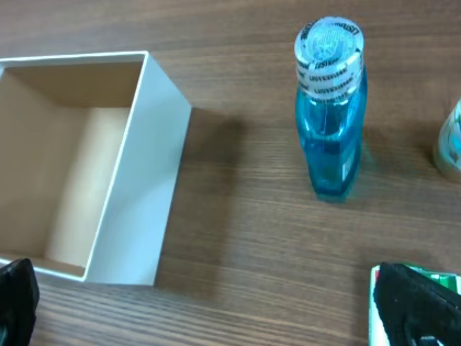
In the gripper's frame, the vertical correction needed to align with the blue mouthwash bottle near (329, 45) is 4.6 cm up.
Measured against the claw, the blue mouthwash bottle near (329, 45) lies right.
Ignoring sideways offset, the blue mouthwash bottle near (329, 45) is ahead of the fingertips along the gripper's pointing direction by 9.7 cm.
